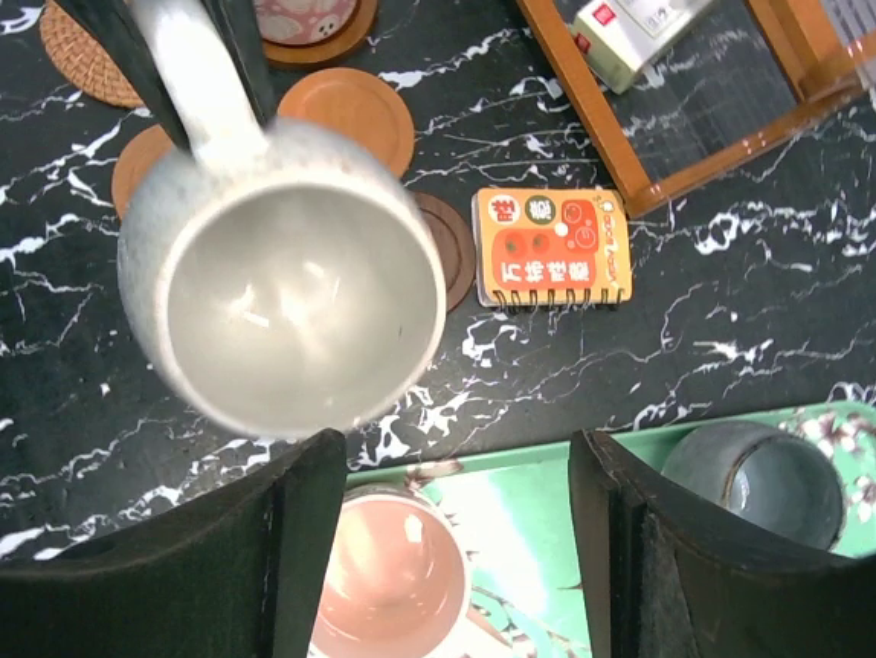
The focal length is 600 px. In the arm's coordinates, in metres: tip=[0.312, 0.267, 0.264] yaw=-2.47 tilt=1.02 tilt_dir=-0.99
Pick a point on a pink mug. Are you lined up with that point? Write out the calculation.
Pink mug: at (388, 588)
Spot straight below the gripper: (405, 446)
Offset right in the image ≈ -0.009 m
Offset up in the image ≈ -0.087 m
Image right, in the arm's axes = (cos(yaw), sin(yaw)) = (cos(-2.47), sin(-2.47)) = (-0.783, -0.622)
Image up, in the arm's axes = (-sin(yaw), cos(yaw)) = (0.622, -0.783)
Move = offset right × image right + offset up × image up = -0.009 × (-0.783, -0.622) + (-0.087) × (0.622, -0.783) = (-0.047, 0.074) m
Target = tip + move = (0.312, 0.267) + (-0.047, 0.074) = (0.265, 0.341) m
Distance to move = √((-0.047)² + 0.074²) = 0.088 m
Lined up (within 0.02 m)? 0.088 ≥ 0.02, so no
